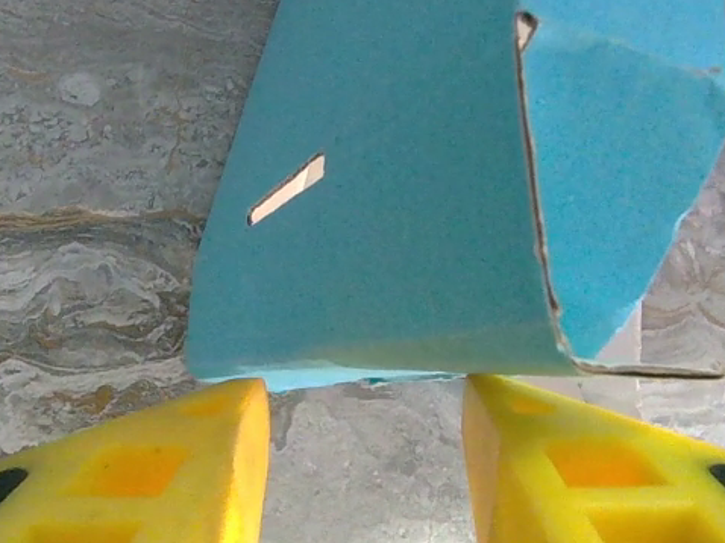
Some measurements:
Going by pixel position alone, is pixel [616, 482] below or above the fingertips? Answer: below
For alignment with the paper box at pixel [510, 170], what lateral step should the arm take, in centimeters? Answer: right 1.4
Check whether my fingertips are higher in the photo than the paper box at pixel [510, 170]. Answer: no
